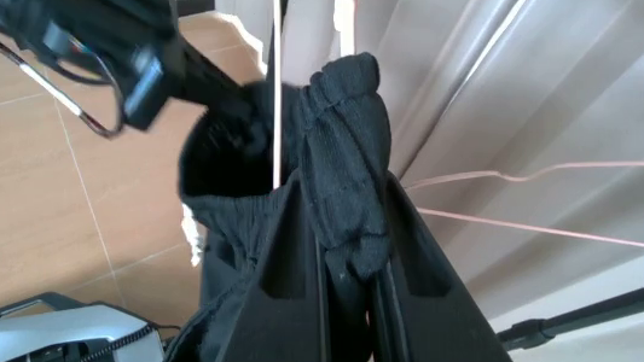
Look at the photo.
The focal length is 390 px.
<question>Estimate the distance between the camera and point (527, 149).
(a) 68.3 cm (b) 39.6 cm</question>
<answer>a</answer>
<question>Distance between point (40, 112) and point (456, 120) please
(a) 15.2 cm (b) 150.6 cm (c) 70.1 cm (d) 32.6 cm</question>
<answer>b</answer>
<question>Distance of point (456, 120) from the lens?
(a) 117.1 cm (b) 80.2 cm</question>
<answer>b</answer>
<question>How much is the distance from point (19, 146) to point (547, 215)?
(a) 166.1 cm (b) 107.0 cm</question>
<answer>a</answer>
